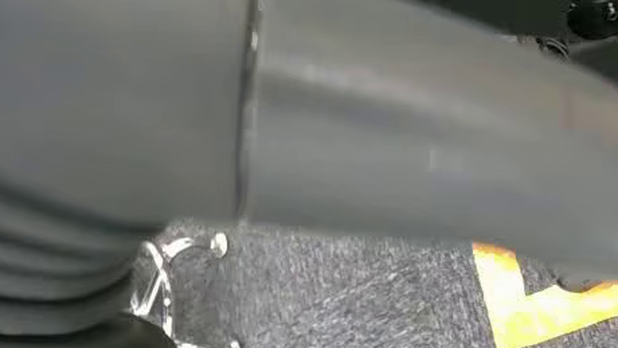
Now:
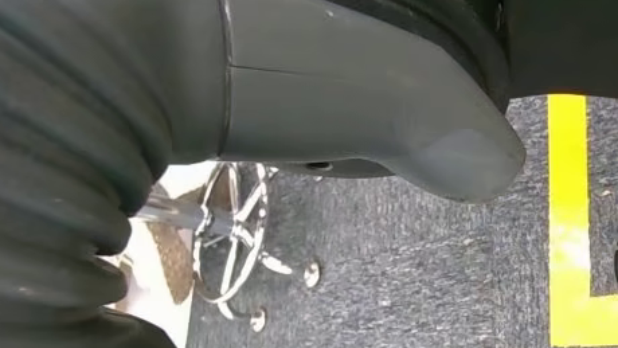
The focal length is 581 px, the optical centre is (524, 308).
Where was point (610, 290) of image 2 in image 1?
[544, 285]
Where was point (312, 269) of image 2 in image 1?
[232, 347]
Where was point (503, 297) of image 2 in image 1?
[440, 320]
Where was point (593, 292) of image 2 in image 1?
[527, 291]
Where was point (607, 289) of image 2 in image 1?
[541, 284]
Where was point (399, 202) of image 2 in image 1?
[313, 256]
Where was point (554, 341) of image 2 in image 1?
out of view
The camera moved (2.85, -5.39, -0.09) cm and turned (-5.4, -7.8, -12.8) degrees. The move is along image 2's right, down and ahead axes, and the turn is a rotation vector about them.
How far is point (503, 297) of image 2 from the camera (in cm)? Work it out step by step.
Match in image 1: (440, 320)
Lens distortion: small
Corrected for the turn = (440, 320) rotated by (5.4, 7.8, 12.8) degrees = (524, 256)
Parallax in y = 256 - 297 = -41 px
Pixels from centre = 256 - 308 = -52 px
Depth = (focal length * move down - pixels from centre * move ahead) / parallax = (581 * (-5.39) - (-52) * (-0.09)) / (-41) = (-3131.59 - 4.68) / (-41) = -3136.27 / (-41) = 76.5 cm
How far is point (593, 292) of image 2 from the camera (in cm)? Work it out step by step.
Match in image 1: (527, 291)
Lens distortion: small
Corrected for the turn = (527, 291) rotated by (5.4, 7.8, 12.8) degrees = (616, 246)
Parallax in y = 246 - 292 = -46 px
Pixels from centre = 246 - 308 = -62 px
Depth = (focal length * move down - pixels from centre * move ahead) / parallax = (581 * (-5.39) - (-62) * (-0.09)) / (-46) = (-3131.59 - 5.58) / (-46) = -3137.17 / (-46) = 68.2 cm
